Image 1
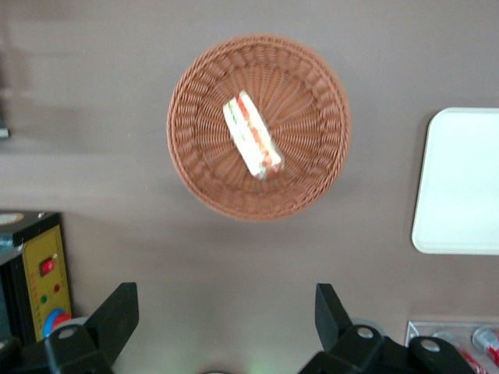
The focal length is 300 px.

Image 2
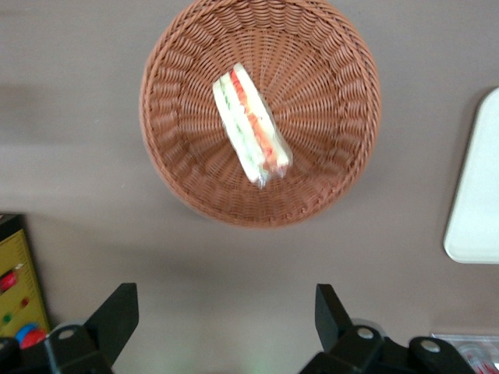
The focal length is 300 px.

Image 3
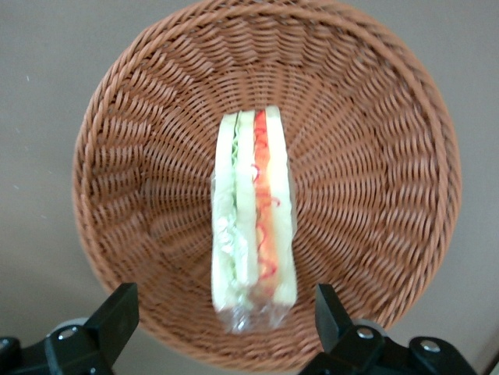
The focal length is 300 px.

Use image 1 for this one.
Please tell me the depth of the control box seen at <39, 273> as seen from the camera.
523 millimetres
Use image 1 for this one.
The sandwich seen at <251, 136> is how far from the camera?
441 millimetres
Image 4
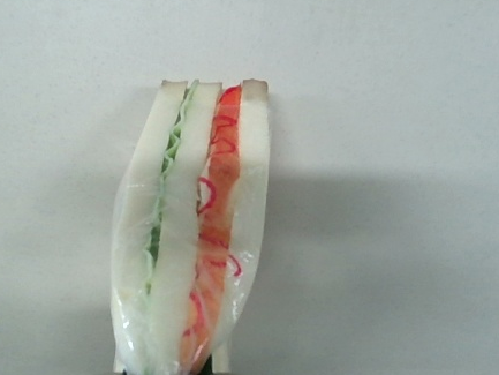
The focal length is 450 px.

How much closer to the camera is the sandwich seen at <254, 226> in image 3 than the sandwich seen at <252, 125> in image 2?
152 millimetres
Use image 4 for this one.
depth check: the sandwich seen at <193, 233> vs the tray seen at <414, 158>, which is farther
the tray
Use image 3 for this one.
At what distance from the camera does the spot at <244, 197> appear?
190 millimetres
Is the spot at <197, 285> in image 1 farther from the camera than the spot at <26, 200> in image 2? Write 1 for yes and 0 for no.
1
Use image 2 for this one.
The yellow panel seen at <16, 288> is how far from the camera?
471 millimetres
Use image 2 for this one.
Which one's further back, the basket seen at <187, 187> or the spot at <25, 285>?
the spot at <25, 285>
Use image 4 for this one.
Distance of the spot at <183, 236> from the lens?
134 millimetres
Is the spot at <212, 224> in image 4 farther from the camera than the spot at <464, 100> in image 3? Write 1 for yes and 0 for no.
0
